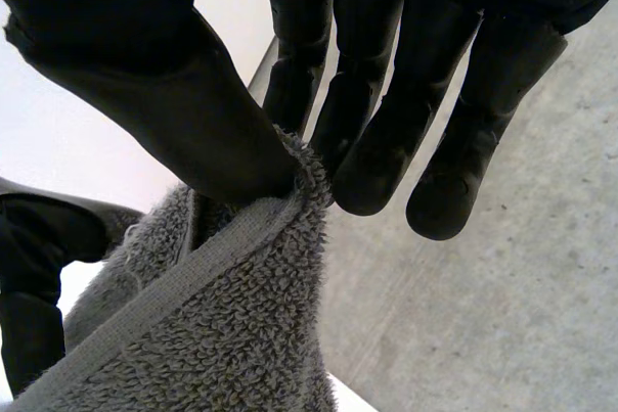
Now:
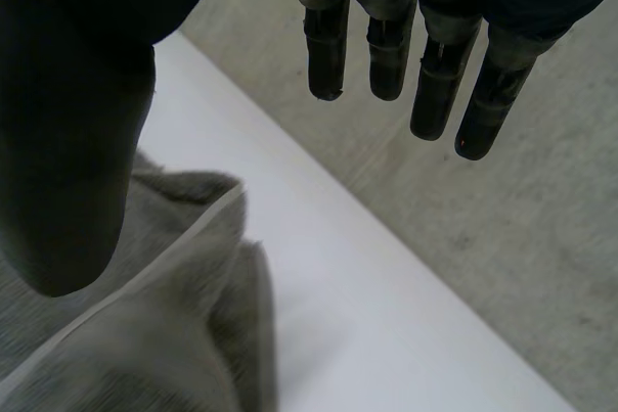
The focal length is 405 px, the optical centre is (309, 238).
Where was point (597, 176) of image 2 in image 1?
[570, 356]
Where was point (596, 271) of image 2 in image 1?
out of view
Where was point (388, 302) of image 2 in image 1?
out of view
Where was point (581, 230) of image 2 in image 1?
[575, 408]
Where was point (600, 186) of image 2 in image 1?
[576, 365]
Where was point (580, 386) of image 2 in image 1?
out of view
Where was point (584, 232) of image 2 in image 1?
[578, 410]
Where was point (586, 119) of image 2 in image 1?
[544, 307]
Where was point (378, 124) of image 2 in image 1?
[367, 323]
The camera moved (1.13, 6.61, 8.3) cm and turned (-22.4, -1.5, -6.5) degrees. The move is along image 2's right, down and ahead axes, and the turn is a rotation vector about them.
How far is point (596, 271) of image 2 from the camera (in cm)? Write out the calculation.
Same point in image 1: out of view, so can't triangulate
Depth ≈ 56.7 cm
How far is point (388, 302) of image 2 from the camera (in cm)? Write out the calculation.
Same point in image 1: out of view, so can't triangulate
Depth ≈ 52.2 cm
